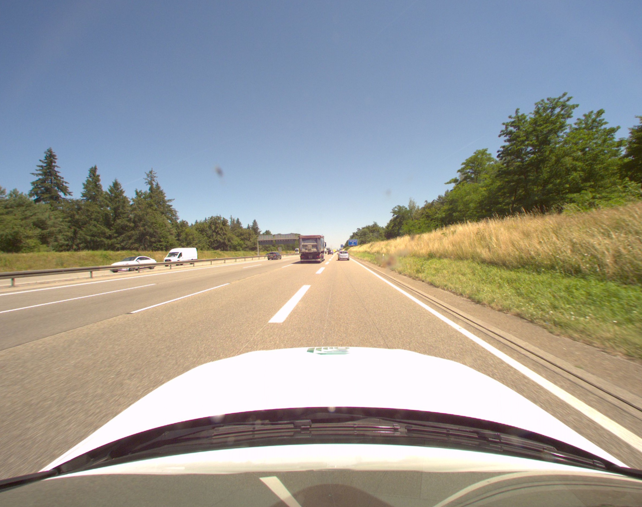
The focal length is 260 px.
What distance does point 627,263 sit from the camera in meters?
5.38

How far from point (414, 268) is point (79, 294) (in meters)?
15.1

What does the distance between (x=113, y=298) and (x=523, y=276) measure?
13.1m

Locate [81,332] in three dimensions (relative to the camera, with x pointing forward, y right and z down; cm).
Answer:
(520, -465, 152)

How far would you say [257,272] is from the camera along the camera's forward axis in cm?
1913

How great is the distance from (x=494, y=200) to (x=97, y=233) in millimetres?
81951

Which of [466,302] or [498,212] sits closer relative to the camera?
[466,302]

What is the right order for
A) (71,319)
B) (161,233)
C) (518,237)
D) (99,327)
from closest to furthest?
(99,327), (71,319), (518,237), (161,233)

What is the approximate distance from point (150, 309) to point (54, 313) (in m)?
2.39

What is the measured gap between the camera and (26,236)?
157 ft

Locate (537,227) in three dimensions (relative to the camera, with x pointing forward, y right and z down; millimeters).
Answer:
(9178, 7732, -926)

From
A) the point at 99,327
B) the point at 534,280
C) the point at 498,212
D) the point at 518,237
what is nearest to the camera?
the point at 99,327

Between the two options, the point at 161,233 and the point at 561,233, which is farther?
the point at 161,233

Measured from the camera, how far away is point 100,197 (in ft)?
222

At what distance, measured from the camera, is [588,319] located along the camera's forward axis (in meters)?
4.46

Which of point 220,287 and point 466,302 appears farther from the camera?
point 220,287

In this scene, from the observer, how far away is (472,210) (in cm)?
3174

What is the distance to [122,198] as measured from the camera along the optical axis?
68.5m

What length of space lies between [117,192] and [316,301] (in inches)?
3266

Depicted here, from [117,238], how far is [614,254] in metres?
83.1

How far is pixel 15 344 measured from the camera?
461 cm

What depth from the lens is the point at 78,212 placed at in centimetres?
7393

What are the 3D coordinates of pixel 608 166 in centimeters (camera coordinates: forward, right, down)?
(2319, 2621, -786)
